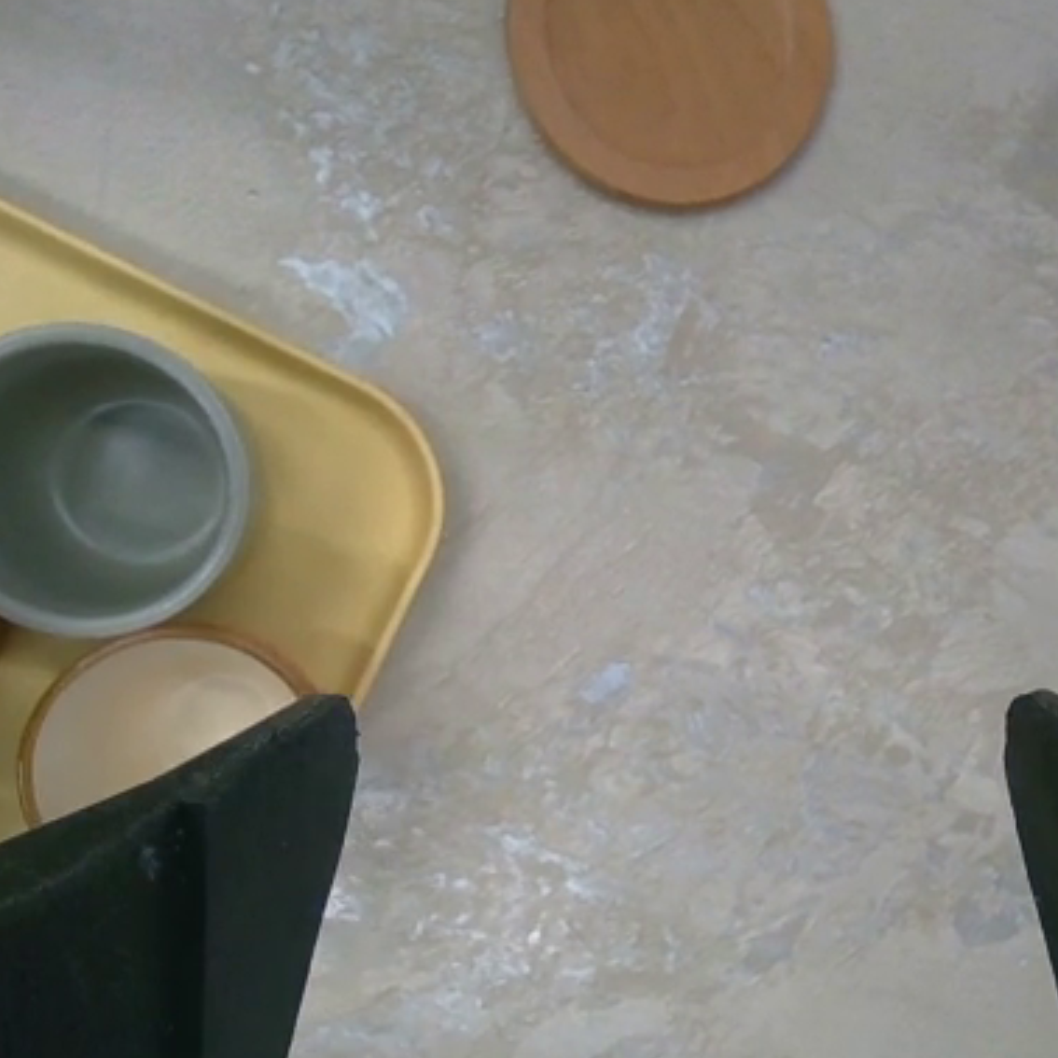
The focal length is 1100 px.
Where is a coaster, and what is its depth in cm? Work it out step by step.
Pixel: (670, 46)
Edges: (510, 60), (832, 60)
Apparent size = 832 − 510 = 322 px
Actual size ≈ 8.9 cm
Depth = focal length × actual size / apparent size = 1100 × 8.9 / 322 = 30.4 cm
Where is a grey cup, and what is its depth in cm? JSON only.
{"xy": [76, 480], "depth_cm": 27.1}
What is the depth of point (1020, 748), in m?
0.145
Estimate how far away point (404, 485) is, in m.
0.295
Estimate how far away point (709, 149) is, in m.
0.302
